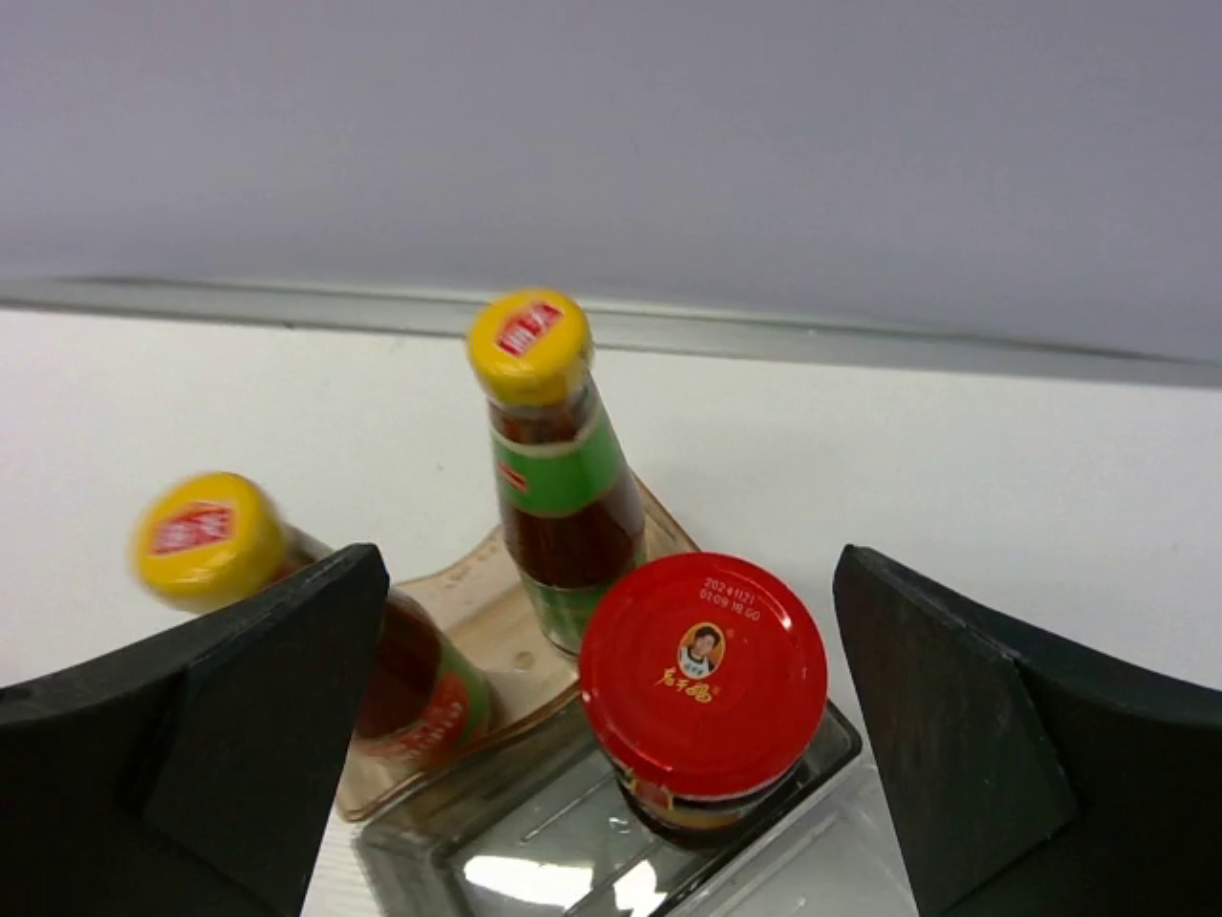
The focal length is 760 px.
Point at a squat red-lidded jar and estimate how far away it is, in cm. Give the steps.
Location: (701, 650)
Endpoints: (599, 740), (816, 632)
Apparent size = √((816 - 599)² + (740 - 632)²) = 242 px
Actual size ≈ 6.3 cm
Distance = focal length · actual size / apparent size = 760 · 6.3 / 242 = 19.8 cm
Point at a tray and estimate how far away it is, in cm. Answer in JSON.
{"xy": [478, 600], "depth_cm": 34.8}
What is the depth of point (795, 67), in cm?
31.9
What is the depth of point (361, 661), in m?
0.14
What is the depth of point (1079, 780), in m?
0.07
